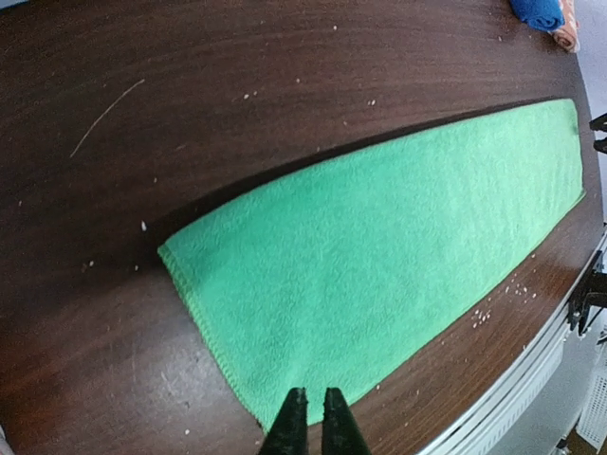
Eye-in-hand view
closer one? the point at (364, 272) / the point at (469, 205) point at (364, 272)
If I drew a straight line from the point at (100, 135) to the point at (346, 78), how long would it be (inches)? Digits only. 5.9
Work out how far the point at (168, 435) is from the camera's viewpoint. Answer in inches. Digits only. 6.1
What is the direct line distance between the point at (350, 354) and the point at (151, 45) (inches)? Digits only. 8.8
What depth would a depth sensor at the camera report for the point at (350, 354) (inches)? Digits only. 8.0
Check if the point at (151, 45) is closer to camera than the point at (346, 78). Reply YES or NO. YES
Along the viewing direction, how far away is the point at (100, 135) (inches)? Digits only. 5.2
